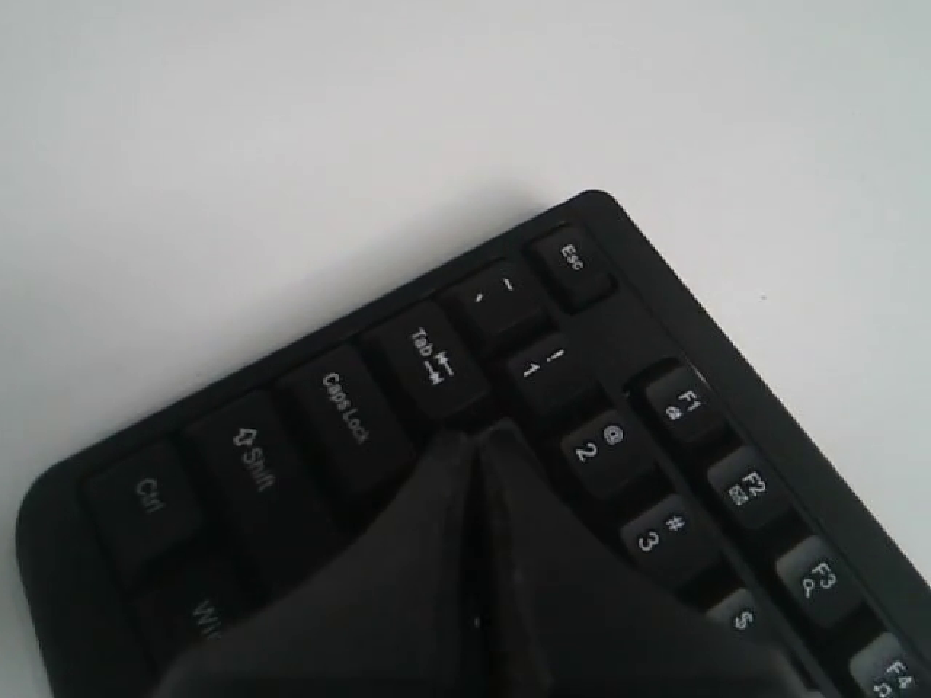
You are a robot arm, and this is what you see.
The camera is 15.2 centimetres above the table.
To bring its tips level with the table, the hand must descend 3.0 centimetres.
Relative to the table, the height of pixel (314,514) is 1.9 centimetres.
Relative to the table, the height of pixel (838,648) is 2.3 centimetres.
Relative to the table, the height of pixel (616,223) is 2.0 centimetres.
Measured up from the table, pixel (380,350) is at 1.9 centimetres.
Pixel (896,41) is 0.0 centimetres above the table.
